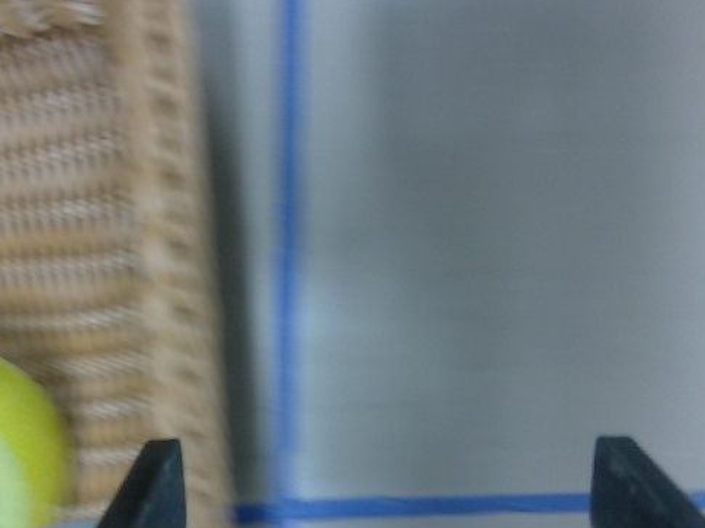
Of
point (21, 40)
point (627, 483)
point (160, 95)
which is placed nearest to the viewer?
point (627, 483)

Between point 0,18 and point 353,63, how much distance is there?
5.65 inches

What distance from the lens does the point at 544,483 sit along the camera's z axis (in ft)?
1.090

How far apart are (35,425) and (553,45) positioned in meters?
0.276

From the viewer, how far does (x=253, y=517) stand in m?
0.321

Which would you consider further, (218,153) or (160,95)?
(218,153)

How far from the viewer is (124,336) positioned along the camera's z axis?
0.957 feet

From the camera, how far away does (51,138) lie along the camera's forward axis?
0.918 ft

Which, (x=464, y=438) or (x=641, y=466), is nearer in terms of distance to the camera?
(x=641, y=466)

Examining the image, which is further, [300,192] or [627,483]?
[300,192]

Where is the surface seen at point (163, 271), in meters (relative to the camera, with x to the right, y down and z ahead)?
(-0.069, 0.003, 0.242)

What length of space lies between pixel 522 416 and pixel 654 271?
93 millimetres

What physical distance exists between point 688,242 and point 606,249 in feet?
0.128

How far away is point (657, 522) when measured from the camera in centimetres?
11.1

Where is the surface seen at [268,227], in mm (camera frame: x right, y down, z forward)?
(-38, -16, 304)

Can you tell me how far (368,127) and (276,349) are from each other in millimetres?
110

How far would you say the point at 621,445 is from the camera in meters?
0.131

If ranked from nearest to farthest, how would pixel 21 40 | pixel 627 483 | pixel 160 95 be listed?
1. pixel 627 483
2. pixel 160 95
3. pixel 21 40

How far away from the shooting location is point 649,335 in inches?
12.86

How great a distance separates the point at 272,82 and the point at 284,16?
0.092 ft

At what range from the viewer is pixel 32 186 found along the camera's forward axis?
28.1 cm

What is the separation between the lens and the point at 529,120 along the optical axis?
309 mm

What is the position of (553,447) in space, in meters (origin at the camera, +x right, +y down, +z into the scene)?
(0.098, 0.090, 0.330)
